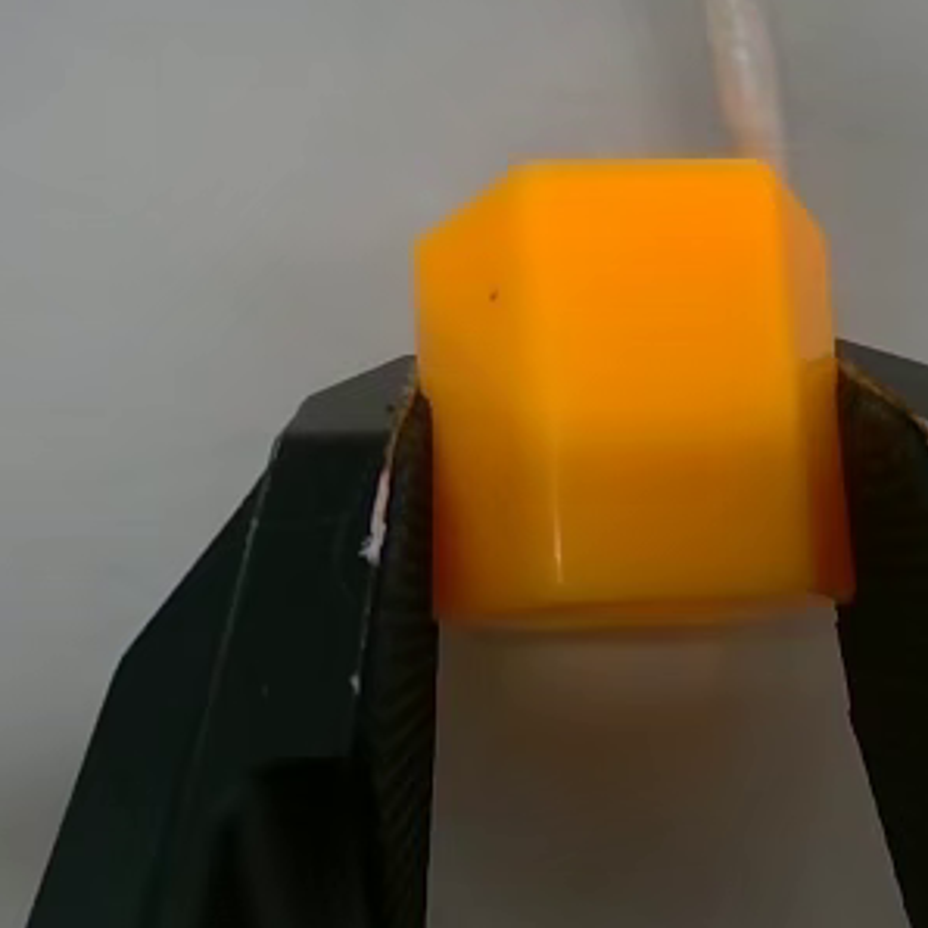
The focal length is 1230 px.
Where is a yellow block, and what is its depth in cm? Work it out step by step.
Position in the image: (627, 372)
Edge pixels: (615, 163), (643, 620)
Size in the image = √((643 − 615)² + (620 − 163)²) = 458 px
Actual size ≈ 3.0 cm
Distance from the camera = focal length × actual size ÷ size in the image = 1230 × 3.0 ÷ 458 = 8.1 cm
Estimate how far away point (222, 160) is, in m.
0.111
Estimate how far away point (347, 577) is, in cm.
6.7
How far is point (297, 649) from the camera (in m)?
0.063
